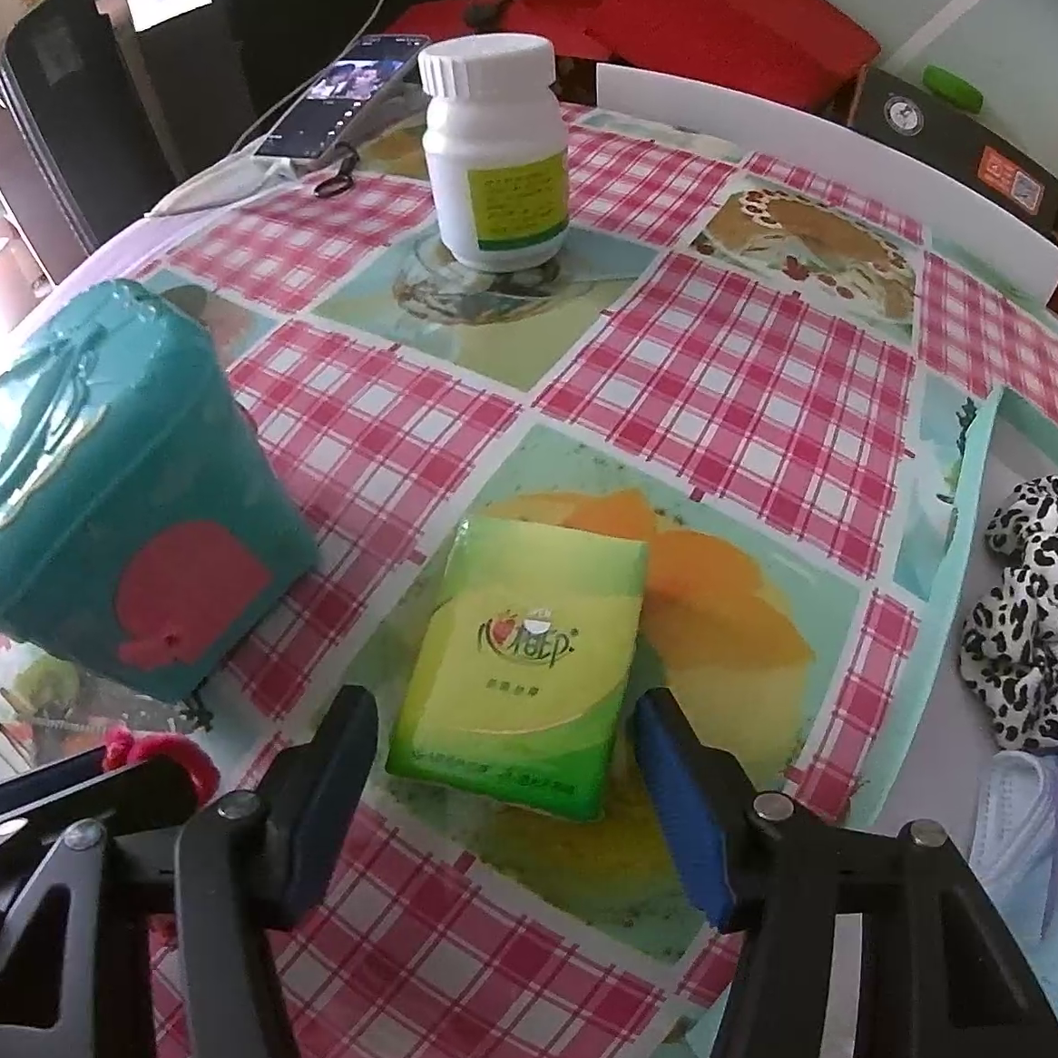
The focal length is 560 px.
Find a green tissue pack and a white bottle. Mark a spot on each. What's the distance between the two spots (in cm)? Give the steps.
Green tissue pack: pixel (523, 669), depth ≈ 11.4 cm
White bottle: pixel (495, 155), depth ≈ 16.8 cm
Offset across the image ≈ 17.0 cm
Depth offset = 16.8 − 11.4 = 5.4 cm
Straight-line distance = √(offset across the image² + depth offset²) = √(17.0² + 5.4²) = 17.8 cm
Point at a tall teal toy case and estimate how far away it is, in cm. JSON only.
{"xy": [114, 500], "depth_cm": 8.5}
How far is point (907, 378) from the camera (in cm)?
17.6
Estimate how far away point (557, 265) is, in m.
0.22
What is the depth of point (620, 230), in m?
0.23
